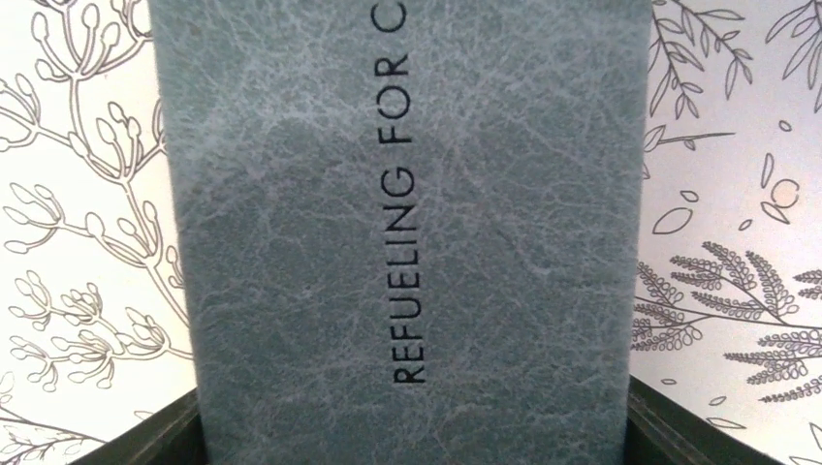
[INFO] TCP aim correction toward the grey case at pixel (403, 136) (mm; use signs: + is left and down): (+3, -59)
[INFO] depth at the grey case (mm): 59
